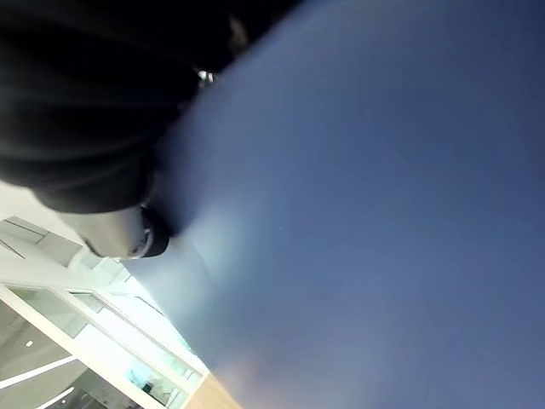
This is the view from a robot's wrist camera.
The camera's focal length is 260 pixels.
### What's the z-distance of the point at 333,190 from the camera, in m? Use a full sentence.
Along the camera's viewing axis, the point at 333,190 is 0.063 m out.

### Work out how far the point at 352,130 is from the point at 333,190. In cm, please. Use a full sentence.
As the crow flies, the point at 352,130 to the point at 333,190 is 1.4 cm.

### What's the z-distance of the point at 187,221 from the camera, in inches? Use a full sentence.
Relative to the camera, the point at 187,221 sits at a depth of 3.2 in.

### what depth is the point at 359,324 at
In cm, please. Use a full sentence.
The camera is separated from the point at 359,324 by 8.0 cm.

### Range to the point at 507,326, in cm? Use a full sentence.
Along the camera's viewing axis, the point at 507,326 is 6.8 cm out.

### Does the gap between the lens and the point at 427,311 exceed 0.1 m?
No

